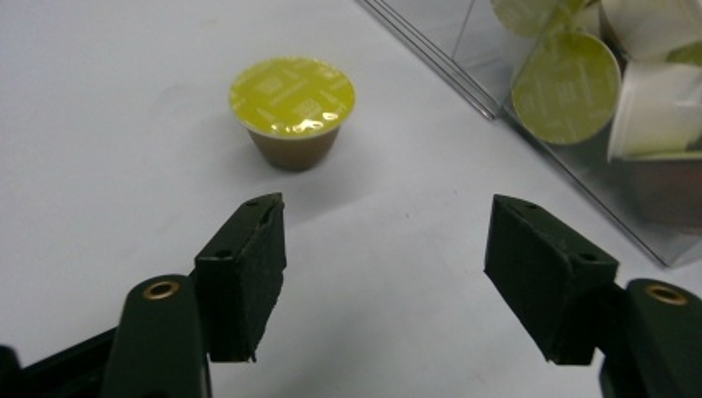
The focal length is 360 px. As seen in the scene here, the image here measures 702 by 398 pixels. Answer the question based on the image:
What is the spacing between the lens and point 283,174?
0.230m

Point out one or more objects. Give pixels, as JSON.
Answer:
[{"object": "capsule", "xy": [293, 111]}]

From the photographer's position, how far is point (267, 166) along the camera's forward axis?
0.762ft
